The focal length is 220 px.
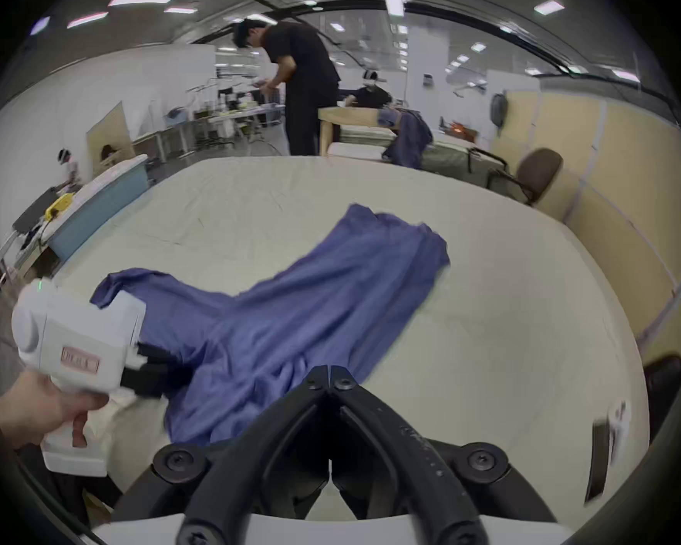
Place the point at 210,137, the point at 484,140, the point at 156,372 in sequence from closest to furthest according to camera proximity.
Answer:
the point at 156,372 < the point at 484,140 < the point at 210,137

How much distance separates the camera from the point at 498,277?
381 millimetres

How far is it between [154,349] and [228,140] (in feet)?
16.296

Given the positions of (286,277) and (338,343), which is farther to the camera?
(286,277)

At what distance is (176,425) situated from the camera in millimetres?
168

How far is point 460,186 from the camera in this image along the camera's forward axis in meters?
0.750

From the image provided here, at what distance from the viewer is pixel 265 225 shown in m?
0.471

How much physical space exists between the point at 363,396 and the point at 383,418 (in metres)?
0.015

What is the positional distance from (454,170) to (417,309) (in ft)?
5.719

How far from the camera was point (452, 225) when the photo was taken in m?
0.511

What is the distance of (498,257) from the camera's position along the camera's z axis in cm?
43.1

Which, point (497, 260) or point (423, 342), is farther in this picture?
point (497, 260)

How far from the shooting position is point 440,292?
1.143 ft

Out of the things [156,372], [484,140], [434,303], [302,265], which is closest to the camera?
[156,372]

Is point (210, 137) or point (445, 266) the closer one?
point (445, 266)

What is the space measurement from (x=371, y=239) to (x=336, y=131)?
3.641 feet

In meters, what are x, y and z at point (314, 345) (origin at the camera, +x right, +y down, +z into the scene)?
(-0.032, 0.092, 0.266)

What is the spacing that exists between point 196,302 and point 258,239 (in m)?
0.186

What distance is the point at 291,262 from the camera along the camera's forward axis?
0.386 meters

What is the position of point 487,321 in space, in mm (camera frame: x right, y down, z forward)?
(244, 81, 306)

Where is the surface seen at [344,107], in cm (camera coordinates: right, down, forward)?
(2.7, -78.3, 85.0)

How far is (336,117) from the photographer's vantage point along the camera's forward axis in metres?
0.889

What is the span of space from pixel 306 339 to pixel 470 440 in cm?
24.8
